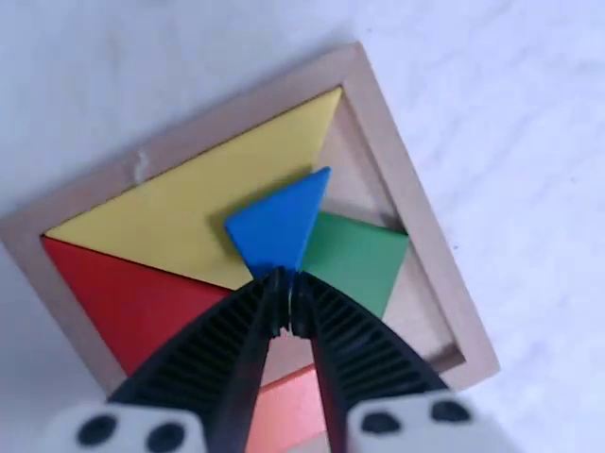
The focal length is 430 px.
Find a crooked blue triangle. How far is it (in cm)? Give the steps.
Position in the image: (279, 222)
Opposite edges: (274, 192), (304, 253)
Span in pixels = sqrt((304 - 274)**2 + (253 - 192)**2) = 68 px
True span ~ 2.0 cm
Distance from the camera = focal length * true span / span in pixels = 430 * 2.0 / 68 = 12.6 cm
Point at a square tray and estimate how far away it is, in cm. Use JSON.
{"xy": [416, 202], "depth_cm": 13.4}
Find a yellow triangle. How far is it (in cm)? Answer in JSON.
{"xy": [199, 217], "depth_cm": 12.8}
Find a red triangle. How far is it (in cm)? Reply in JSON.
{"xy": [133, 302], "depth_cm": 13.1}
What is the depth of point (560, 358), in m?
0.159
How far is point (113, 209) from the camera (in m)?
0.125
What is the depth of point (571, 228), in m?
0.149
